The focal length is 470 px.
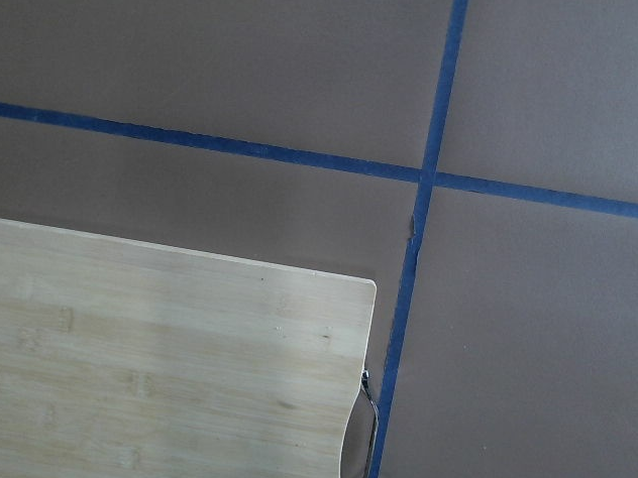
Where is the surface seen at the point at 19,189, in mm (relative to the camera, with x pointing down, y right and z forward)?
(-37, -222, 346)

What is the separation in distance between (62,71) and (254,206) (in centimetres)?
17.1

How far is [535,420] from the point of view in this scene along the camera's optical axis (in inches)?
13.80

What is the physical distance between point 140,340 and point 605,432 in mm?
352

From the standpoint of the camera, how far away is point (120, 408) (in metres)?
0.345

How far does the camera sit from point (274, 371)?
34.0 centimetres

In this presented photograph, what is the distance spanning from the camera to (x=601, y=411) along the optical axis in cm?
34.9

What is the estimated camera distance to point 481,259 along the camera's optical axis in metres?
0.341

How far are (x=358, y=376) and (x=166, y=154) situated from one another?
21.5 cm

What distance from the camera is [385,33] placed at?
0.328m

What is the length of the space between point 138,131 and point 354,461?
29.5 cm

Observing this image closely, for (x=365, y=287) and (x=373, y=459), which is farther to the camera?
(x=373, y=459)

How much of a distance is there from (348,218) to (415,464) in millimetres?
194

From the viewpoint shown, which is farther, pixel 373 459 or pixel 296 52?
pixel 373 459

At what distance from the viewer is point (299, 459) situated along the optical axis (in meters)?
0.346

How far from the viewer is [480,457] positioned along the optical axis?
1.162 ft

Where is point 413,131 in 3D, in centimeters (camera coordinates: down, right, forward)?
(-7.7, 6.8, 33.4)

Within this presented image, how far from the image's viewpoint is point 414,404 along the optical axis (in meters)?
0.352

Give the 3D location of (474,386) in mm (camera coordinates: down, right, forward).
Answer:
(111, 116, 350)

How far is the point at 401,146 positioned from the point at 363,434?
217 millimetres
